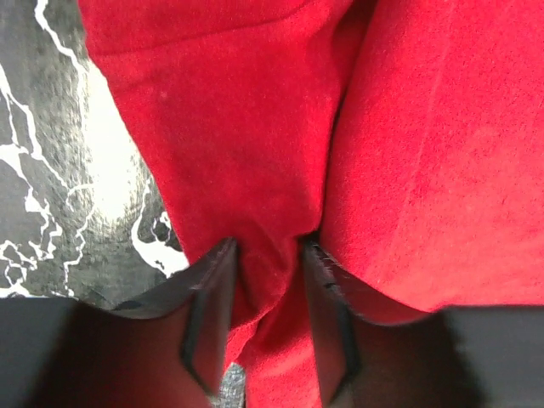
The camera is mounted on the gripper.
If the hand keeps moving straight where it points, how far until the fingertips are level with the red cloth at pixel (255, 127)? 1.8 cm.
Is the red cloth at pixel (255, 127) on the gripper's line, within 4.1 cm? No.
